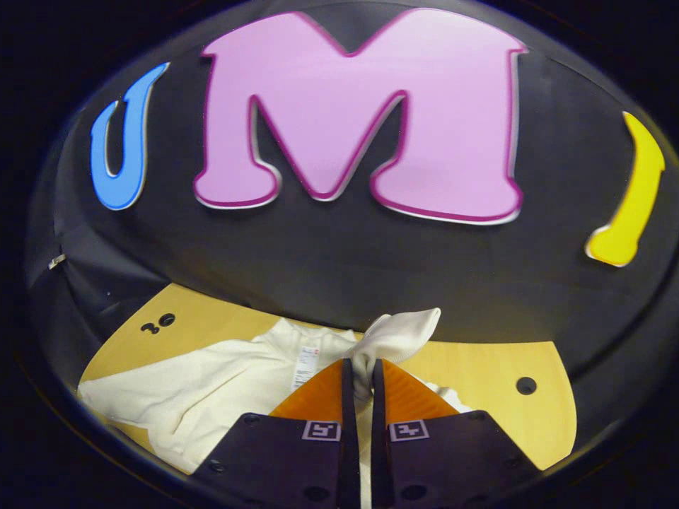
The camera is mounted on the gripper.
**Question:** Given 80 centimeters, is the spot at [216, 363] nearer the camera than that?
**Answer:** yes

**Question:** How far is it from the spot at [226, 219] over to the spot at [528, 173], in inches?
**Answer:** 14.7

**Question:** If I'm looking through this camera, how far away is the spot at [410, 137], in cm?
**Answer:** 16.5

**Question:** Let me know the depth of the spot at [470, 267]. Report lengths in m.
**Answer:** 0.259

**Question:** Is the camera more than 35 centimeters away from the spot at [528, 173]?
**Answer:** no

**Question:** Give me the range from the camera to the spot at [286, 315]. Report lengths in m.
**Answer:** 0.464

